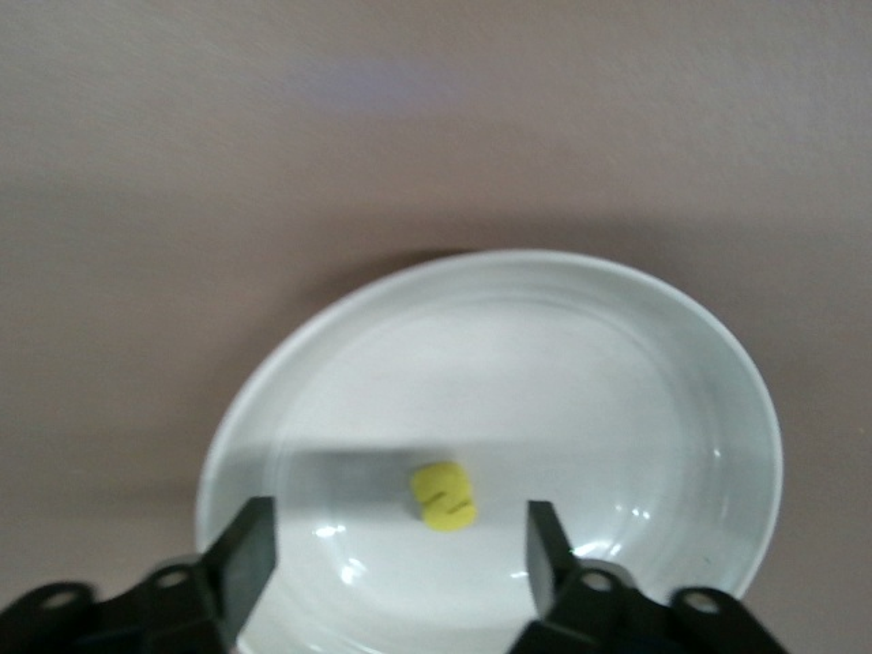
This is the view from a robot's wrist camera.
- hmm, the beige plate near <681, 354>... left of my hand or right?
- right
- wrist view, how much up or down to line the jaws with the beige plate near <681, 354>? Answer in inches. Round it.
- 2 inches up
